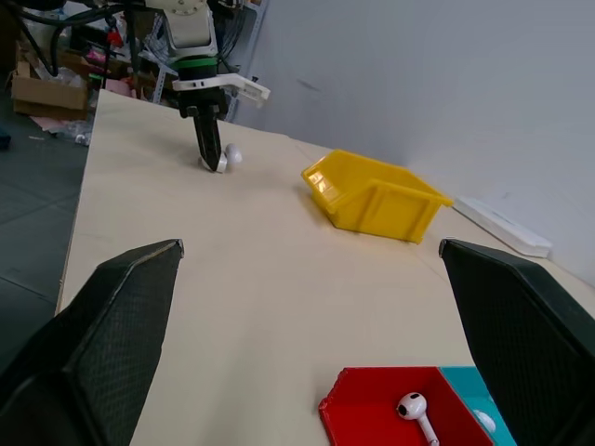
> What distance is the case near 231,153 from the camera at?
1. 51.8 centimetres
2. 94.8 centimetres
1.
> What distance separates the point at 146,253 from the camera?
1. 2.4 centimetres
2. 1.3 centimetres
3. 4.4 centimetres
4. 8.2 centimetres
4.
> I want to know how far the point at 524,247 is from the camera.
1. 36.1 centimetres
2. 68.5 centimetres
2.
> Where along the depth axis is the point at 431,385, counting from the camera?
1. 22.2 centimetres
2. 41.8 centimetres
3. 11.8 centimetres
1.
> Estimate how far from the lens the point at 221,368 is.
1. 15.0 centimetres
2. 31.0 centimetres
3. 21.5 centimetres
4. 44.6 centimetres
3.
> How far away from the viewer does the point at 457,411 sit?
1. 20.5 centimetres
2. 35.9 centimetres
1.
